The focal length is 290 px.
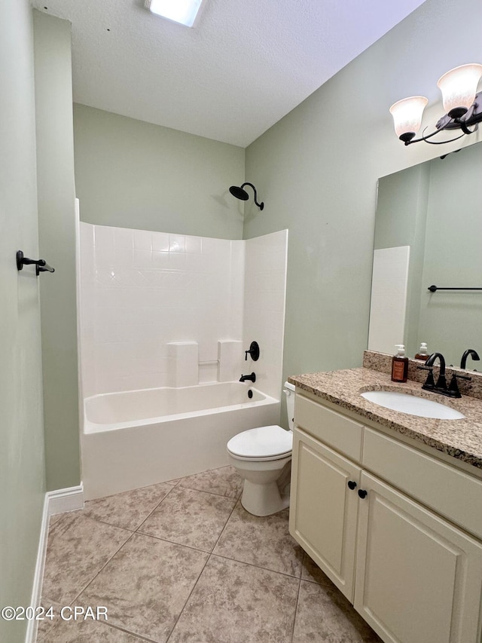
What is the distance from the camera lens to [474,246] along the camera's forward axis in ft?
4.03

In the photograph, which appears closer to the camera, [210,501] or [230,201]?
[210,501]

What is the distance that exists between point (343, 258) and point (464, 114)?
84 cm

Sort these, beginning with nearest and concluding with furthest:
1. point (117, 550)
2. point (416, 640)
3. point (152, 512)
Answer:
point (416, 640) → point (117, 550) → point (152, 512)

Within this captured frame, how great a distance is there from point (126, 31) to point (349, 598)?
2.84 metres

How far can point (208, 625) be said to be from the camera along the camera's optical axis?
1146 mm

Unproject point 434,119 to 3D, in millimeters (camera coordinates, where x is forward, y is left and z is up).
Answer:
(1329, -876, 915)

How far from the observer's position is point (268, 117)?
2334 mm

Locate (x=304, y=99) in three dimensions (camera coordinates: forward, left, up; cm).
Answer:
(210, -46, 159)

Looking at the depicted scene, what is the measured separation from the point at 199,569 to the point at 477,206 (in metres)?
2.03

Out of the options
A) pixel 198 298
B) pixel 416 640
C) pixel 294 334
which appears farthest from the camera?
pixel 198 298

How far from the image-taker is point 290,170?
227 centimetres

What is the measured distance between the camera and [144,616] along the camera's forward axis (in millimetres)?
1172

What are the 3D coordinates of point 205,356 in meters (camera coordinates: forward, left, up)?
(2.86, 0.34, -0.34)

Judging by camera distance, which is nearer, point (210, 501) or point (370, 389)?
point (370, 389)

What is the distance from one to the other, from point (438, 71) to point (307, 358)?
1655 millimetres

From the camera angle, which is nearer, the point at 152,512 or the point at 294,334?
the point at 152,512

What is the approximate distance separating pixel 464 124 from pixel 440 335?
34.6 inches

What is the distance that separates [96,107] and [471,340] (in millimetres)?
2905

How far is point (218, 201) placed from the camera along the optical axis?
2.83 meters

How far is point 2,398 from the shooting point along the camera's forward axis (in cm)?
76

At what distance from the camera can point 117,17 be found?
59.5 inches

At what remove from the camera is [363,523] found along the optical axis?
1.04 meters
